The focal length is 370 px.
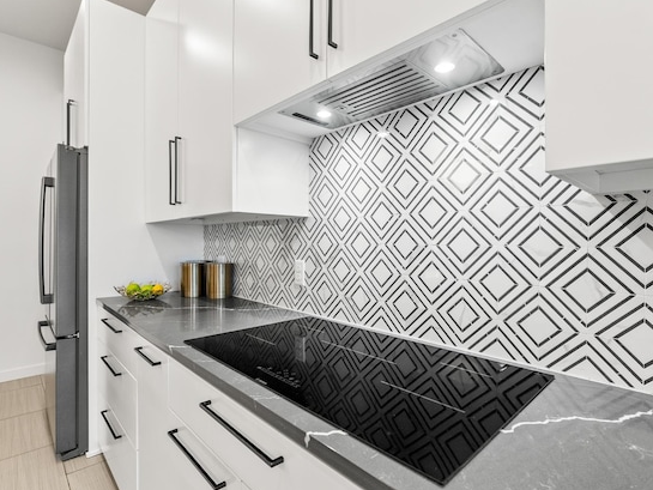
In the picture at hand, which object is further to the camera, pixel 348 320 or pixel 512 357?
pixel 348 320

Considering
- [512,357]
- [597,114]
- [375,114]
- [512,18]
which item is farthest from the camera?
[375,114]

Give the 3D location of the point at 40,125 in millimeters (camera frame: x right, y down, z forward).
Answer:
(-2445, -1025, 3275)

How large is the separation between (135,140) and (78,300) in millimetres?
933

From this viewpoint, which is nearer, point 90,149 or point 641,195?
point 641,195

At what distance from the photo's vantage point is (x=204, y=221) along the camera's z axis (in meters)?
2.26

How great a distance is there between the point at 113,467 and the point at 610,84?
2.31 meters

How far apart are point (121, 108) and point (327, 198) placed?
1418 mm

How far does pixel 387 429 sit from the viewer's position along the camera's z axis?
67cm

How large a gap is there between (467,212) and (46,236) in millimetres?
2356

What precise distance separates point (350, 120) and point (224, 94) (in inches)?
19.7

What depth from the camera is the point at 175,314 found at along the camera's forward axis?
5.63ft

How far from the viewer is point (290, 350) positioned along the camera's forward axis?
3.90 feet

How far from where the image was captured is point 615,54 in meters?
0.54

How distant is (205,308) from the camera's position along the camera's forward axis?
1.86 m

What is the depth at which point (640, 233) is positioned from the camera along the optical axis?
800mm

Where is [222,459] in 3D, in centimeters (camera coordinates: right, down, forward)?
(-25, 52, 92)

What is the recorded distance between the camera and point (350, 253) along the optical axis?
1.45 meters

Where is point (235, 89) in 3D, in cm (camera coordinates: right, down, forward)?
(-34, -58, 139)

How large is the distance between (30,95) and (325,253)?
10.7ft

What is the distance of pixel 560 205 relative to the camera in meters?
0.91

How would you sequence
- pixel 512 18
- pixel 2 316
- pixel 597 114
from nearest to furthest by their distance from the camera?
pixel 597 114
pixel 512 18
pixel 2 316

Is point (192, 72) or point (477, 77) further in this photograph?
point (192, 72)
